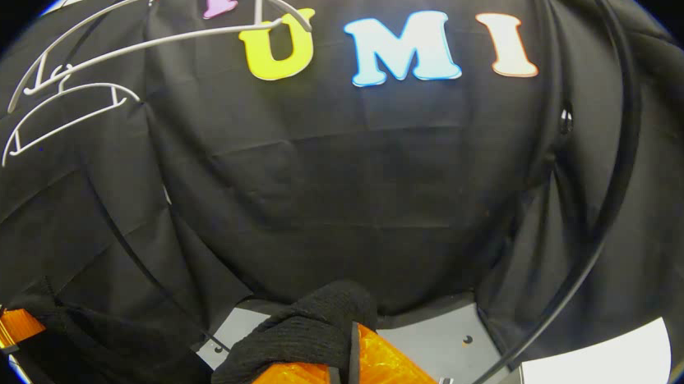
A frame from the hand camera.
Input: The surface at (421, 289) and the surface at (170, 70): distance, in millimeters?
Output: roughly 1563 millimeters
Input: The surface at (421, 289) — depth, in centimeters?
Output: roughly 102.3 centimeters
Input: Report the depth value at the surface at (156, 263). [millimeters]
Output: roughly 933 millimeters
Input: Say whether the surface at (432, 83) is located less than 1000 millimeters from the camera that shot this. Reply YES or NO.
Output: YES
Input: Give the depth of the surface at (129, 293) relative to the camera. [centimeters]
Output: roughly 76.9 centimeters
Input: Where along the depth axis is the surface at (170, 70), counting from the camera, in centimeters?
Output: roughly 85.6 centimeters
